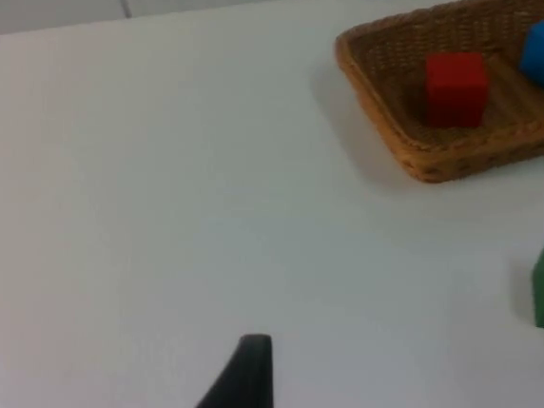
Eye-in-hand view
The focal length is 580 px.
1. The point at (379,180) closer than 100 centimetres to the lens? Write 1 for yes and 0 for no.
1
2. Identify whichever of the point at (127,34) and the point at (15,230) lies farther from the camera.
point at (127,34)
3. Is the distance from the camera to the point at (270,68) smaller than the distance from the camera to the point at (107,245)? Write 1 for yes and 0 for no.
0
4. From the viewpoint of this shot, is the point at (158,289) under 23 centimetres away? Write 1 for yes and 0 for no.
0
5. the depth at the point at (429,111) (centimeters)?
54.4
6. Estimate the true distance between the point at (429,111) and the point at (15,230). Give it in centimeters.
38.8
